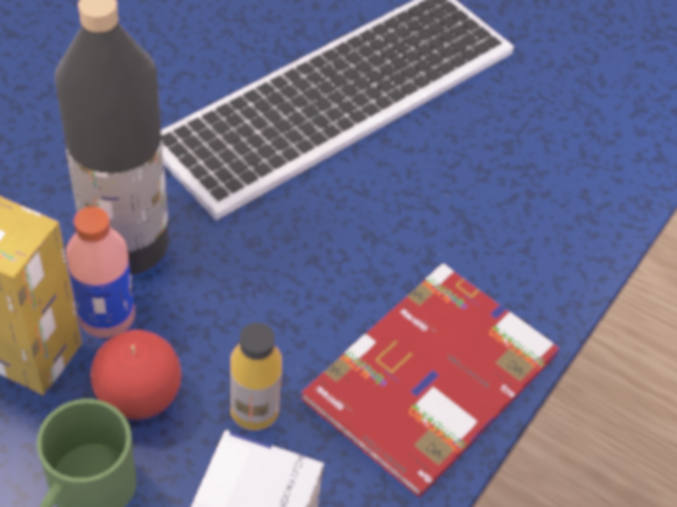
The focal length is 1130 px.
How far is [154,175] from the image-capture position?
104.2cm

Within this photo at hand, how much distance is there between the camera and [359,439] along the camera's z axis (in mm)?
1024

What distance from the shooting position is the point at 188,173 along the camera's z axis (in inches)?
47.18

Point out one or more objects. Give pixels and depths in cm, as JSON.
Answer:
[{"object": "keyboard", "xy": [328, 100], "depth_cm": 127.6}, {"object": "mug", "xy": [83, 453], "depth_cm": 100.2}, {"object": "bottle", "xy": [100, 275], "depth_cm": 100.4}, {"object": "box", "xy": [7, 287], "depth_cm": 90.9}]

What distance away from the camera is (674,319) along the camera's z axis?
231.0 cm

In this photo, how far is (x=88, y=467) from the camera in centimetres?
99.4

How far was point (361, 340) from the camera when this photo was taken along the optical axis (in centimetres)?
109.0

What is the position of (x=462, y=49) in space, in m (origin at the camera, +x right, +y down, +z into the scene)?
(0.145, -0.239, 1.344)

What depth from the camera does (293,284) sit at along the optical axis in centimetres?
113.9

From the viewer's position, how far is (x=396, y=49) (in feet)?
4.383

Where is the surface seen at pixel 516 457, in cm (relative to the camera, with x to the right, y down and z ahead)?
(32.7, 37.4, 209.0)

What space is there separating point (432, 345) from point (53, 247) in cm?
37.6
